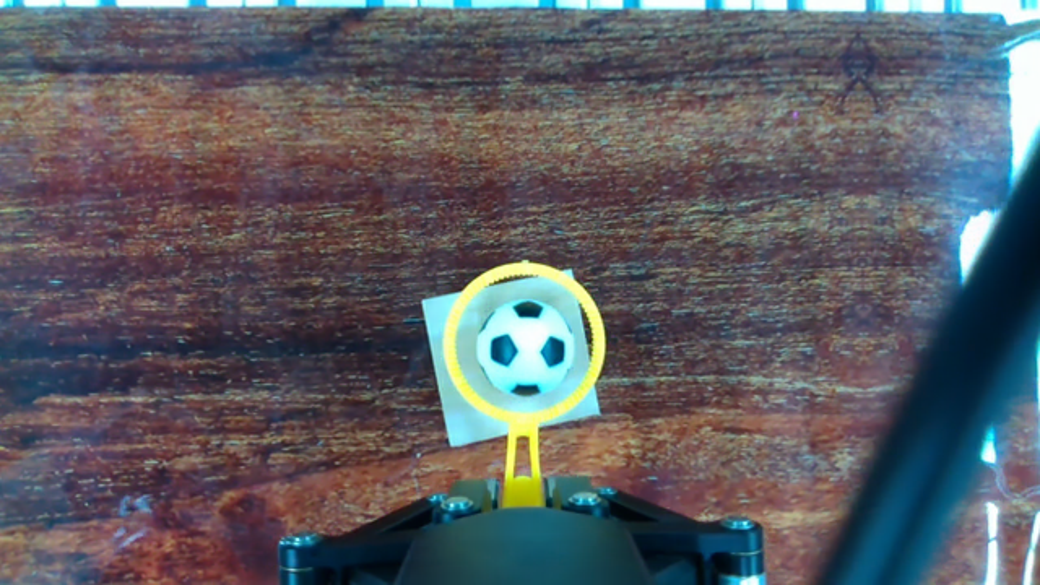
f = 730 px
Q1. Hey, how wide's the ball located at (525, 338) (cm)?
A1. 3.4cm

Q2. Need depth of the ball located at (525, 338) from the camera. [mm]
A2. 252mm

